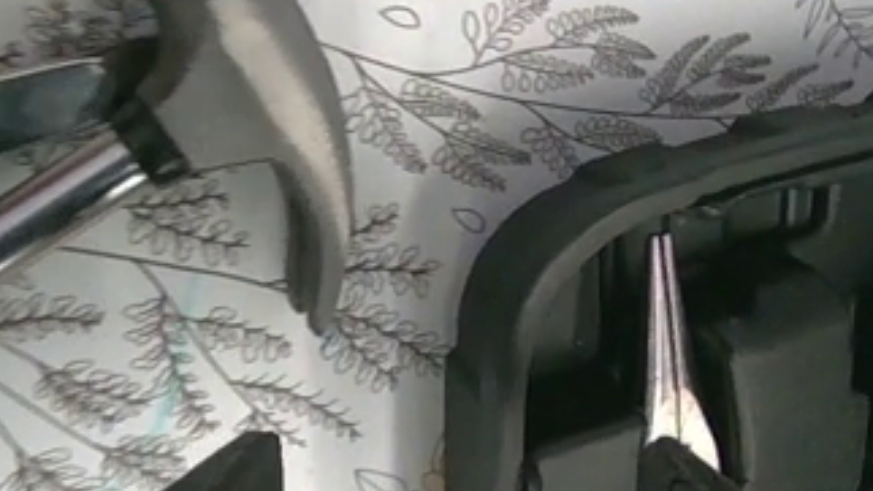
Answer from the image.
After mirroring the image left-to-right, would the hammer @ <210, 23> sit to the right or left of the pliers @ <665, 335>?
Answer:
Right.
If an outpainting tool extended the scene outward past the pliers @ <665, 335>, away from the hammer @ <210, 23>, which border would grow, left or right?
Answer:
Right.
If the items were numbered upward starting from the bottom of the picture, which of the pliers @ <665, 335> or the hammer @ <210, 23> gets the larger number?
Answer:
The hammer.
